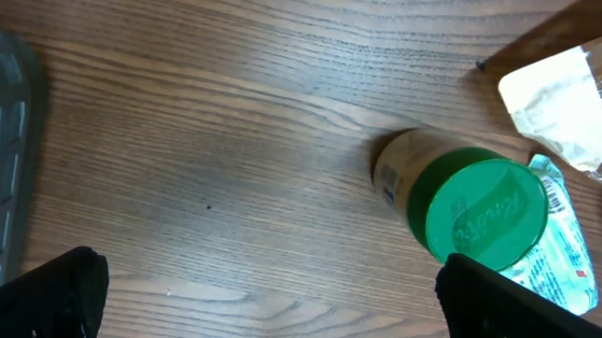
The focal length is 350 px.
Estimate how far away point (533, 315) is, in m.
0.063
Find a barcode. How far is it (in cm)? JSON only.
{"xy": [556, 194], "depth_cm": 24.3}
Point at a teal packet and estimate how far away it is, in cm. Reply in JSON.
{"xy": [554, 269], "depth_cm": 24.9}
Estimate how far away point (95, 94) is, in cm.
23.9
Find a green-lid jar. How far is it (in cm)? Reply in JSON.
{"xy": [467, 198], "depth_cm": 17.7}
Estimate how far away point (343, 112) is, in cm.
24.9
